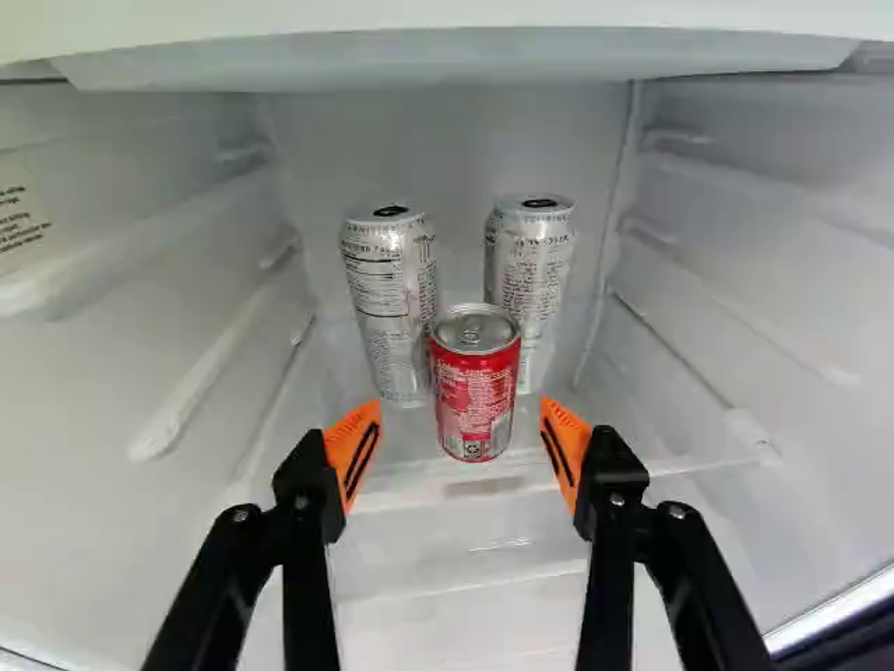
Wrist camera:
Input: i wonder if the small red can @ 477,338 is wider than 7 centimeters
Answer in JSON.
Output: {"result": false}
